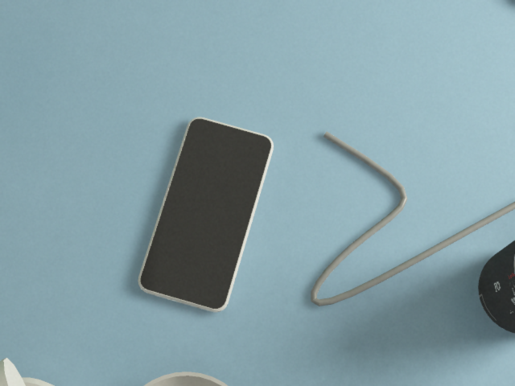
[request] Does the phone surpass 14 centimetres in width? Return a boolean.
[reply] false
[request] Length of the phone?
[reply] 15.9 centimetres
